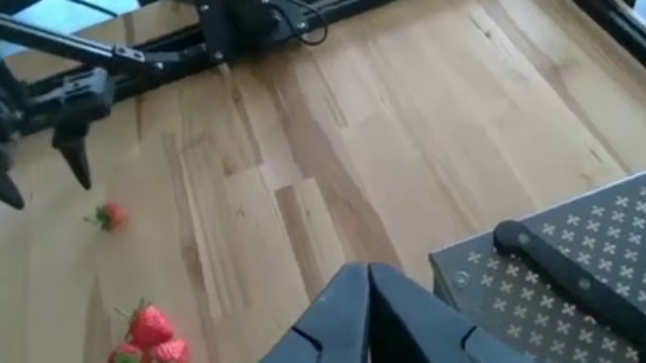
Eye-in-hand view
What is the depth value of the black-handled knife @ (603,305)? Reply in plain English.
It's 267 millimeters away.
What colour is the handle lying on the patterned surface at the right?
The handle is black.
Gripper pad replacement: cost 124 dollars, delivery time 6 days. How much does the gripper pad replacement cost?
The gripper pad replacement costs 124 dollars.
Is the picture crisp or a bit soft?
The picture is a bit soft, with fine details slightly blurred.
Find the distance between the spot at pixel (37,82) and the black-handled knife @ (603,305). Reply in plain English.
Around 697 millimeters, point to point.
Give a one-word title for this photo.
Workbench
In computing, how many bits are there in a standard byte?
Eight bits
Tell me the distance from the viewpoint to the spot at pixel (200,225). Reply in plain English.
I'd say 523 millimeters.
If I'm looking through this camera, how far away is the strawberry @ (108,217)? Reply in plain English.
Estimated at 536 millimeters.
